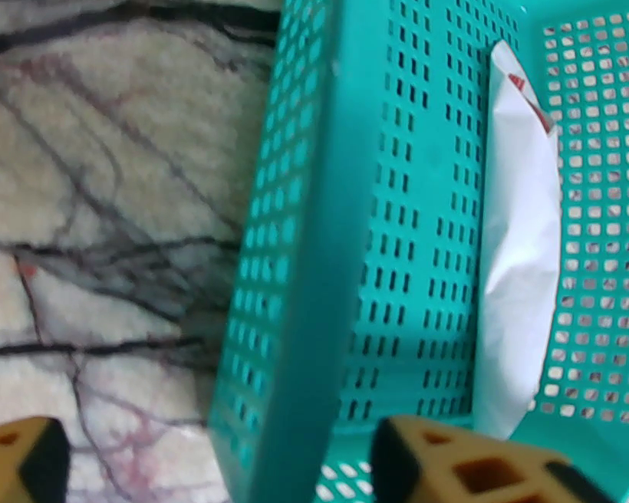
### What distance is the spot at (515, 399) from the camera at in centimetres? Roughly is fine.
25 centimetres

### What distance is the spot at (245, 240) from the camera at in centimetres? Roughly is fine.
19 centimetres

### What distance is the spot at (547, 60) from the camera at in centimetres? Roughly is fine.
29 centimetres

### What distance is the spot at (460, 283) from the camera at in centimetres? Roughly is fine.
26 centimetres

### What distance is the spot at (24, 257) from the camera at in centimetres? Roughly is fine.
15 centimetres

### What distance is the spot at (104, 4) from the camera at in centimetres? Roughly is fine.
16 centimetres

